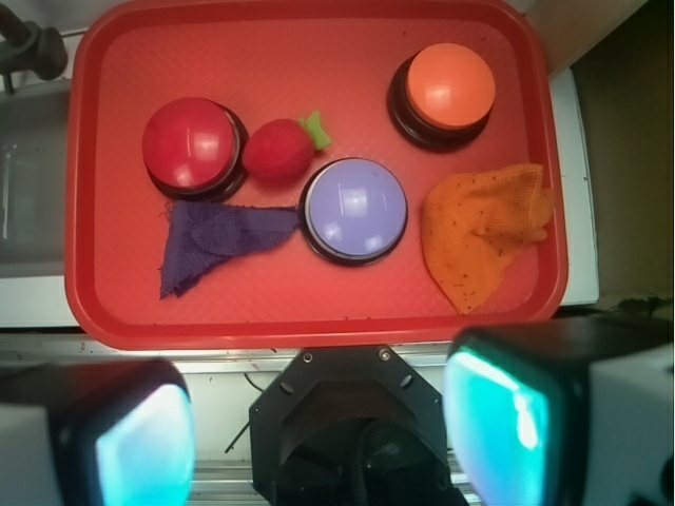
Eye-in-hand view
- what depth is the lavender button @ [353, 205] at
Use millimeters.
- 261mm.
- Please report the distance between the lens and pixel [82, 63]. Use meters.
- Looks like 0.286m.
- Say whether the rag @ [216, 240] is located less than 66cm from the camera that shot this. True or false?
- True.
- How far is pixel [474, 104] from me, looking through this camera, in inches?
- It's 10.8in away.
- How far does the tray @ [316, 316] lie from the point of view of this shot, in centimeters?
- It's 29.1cm away.
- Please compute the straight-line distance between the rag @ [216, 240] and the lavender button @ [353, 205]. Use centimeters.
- Looks like 11.3cm.
